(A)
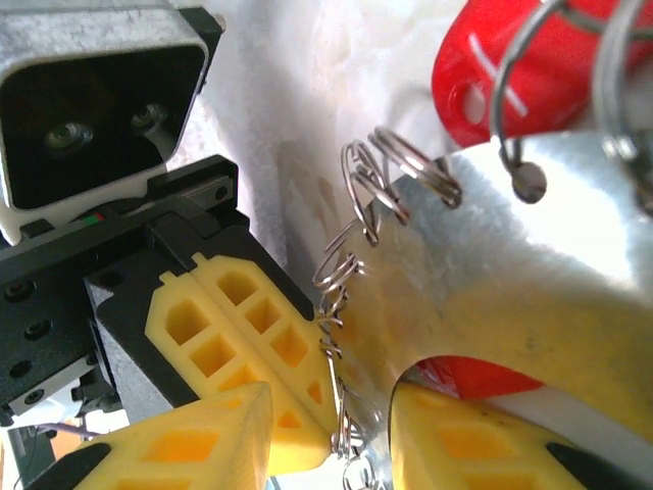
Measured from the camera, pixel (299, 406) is 10.4 cm away.
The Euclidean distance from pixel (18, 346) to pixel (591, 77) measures 13.5 cm.
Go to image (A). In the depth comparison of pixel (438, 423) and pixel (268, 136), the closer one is pixel (438, 423).
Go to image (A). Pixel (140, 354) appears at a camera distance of 9.5 cm.
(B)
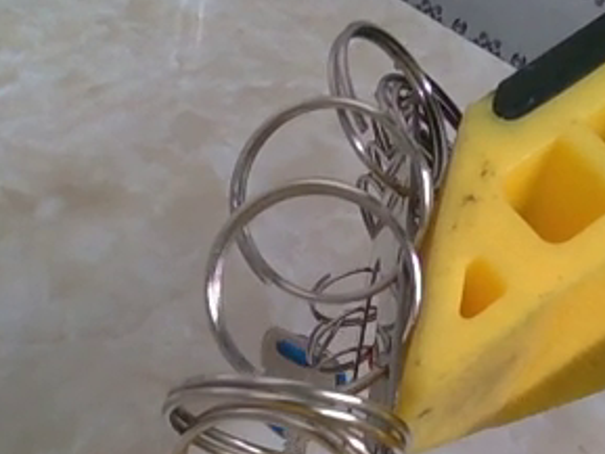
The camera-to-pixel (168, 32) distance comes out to 55.5 cm.
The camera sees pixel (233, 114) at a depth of 50.8 cm.
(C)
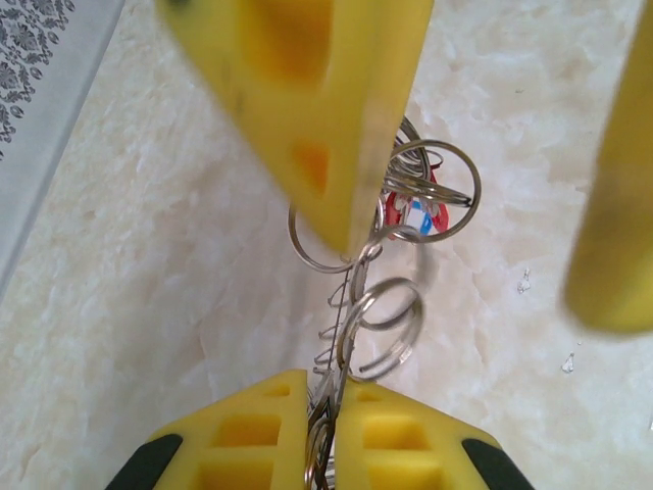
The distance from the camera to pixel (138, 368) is 32.3 cm.
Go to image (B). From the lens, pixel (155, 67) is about 52.3 cm away.
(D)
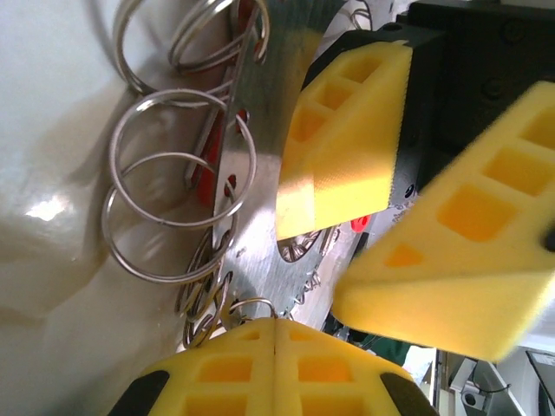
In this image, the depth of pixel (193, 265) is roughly 8.3 cm.
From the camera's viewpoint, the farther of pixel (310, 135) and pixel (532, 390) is pixel (532, 390).
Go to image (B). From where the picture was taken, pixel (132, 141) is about 46.9 cm away.
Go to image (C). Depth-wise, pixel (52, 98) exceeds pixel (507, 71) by 19.7 cm.
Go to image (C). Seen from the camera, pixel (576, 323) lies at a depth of 23.2 cm.
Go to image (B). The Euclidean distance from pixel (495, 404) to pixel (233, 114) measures 42.7 cm.
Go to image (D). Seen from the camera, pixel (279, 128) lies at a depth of 8.1 cm.
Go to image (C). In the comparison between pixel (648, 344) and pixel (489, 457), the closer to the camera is pixel (489, 457).
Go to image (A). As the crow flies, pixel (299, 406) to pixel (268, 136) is 9.2 cm.
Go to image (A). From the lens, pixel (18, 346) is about 10.6 cm away.
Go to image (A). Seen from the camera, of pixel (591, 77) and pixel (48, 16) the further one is pixel (48, 16).
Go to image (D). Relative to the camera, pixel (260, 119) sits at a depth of 7.4 cm.
